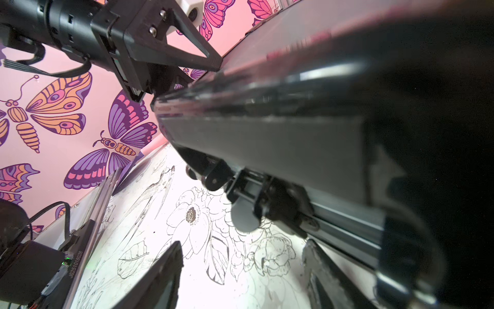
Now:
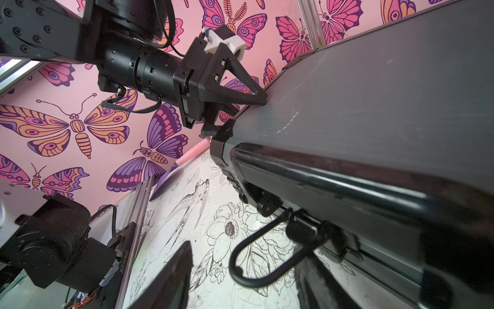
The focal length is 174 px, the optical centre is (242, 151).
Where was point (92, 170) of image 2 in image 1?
[43, 166]
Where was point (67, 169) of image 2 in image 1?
[9, 166]
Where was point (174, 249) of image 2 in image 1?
[132, 244]
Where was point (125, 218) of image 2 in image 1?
[84, 216]
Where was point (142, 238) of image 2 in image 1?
[100, 236]
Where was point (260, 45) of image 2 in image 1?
[231, 24]
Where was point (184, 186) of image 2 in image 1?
[149, 176]
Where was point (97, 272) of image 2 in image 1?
[37, 279]
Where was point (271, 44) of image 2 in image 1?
[242, 23]
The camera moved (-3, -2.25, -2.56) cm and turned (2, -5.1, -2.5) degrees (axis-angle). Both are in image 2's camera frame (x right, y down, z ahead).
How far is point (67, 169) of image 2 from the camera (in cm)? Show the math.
Match in image 1: (9, 166)
Lens distortion: small
Corrected for the turn = (9, 166) rotated by (-2, 5.1, 2.5) degrees = (47, 161)
Disparity in x = 47 - 67 = -20 px
Pixels from centre = 47 - 242 = -195 px
Depth = (focal length * move right - pixels from centre * move ahead) / disparity = (174 * (-3) - (-195) * (-2.56)) / (-20) = (-522 - 499.2) / (-20) = -1021.2 / (-20) = 51.1 cm
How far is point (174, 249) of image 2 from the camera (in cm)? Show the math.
Match in image 1: (132, 244)
Lens distortion: small, but non-square pixels can throw off triangulation
Estimated depth ≈ 27.5 cm
